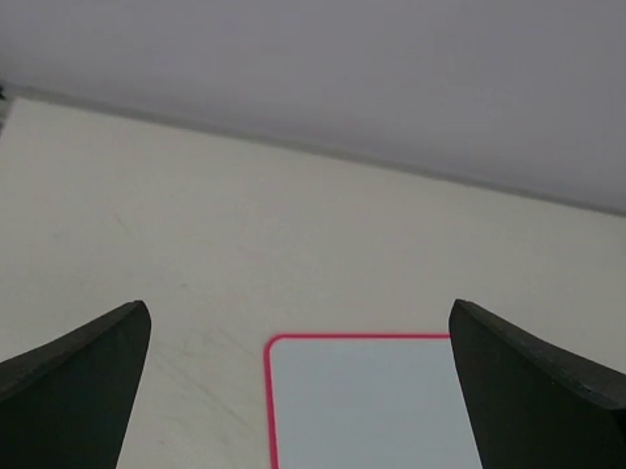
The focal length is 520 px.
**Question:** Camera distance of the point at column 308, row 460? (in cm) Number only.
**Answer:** 56

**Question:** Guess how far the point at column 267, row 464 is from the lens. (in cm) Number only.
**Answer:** 55

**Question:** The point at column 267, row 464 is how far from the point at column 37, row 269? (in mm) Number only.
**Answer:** 347

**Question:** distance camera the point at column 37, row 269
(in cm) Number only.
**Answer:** 60

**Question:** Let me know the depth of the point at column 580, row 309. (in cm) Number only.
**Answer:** 80

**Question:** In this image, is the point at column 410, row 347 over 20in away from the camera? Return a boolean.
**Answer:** true

